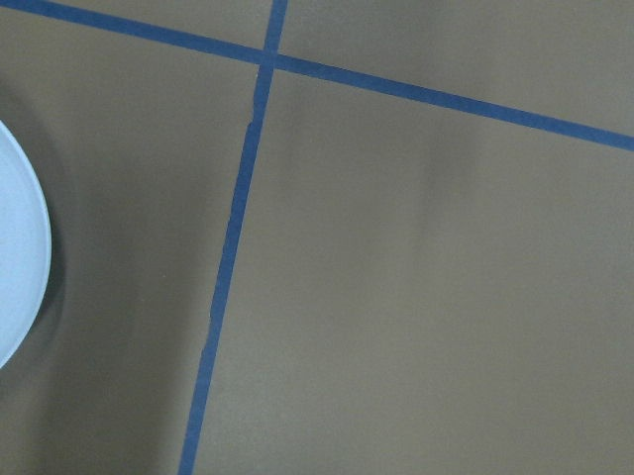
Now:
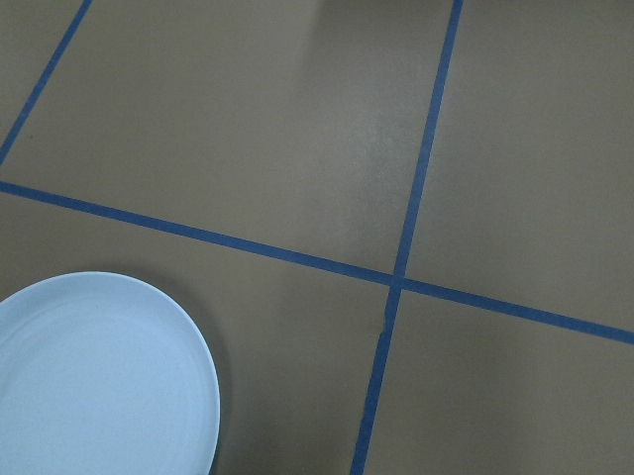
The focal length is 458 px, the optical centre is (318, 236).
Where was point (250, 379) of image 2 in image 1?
[91, 184]
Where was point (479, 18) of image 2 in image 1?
out of view
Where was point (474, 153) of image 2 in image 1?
out of view
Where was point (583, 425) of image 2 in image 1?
[469, 216]
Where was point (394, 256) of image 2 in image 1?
[265, 25]
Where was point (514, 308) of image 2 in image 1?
[408, 89]
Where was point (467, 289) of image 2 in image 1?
[354, 67]
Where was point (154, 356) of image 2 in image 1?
out of view
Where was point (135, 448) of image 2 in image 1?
out of view
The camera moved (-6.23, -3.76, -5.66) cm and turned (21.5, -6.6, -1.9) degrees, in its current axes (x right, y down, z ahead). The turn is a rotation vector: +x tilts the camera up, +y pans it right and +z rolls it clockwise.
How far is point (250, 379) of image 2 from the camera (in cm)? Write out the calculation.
In image 1: (91, 184)
Lens distortion: small
Corrected for the turn = (91, 184) rotated by (-21.5, 6.6, 1.9) degrees = (148, 351)
Shift in x = 148 - 250 = -102 px
Pixels from centre = 148 - 318 = -170 px
Depth = (focal length · move right - pixels from centre · move ahead) / shift = (458 · (-6.23) - (-170) · (-5.66)) / (-102) = (-2853.34 - 962.2) / (-102) = -3815.54 / (-102) = 37.4 cm
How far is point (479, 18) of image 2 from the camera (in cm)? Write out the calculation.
In image 1: out of view, so can't triangulate
Depth by eye ≈ 48.6 cm
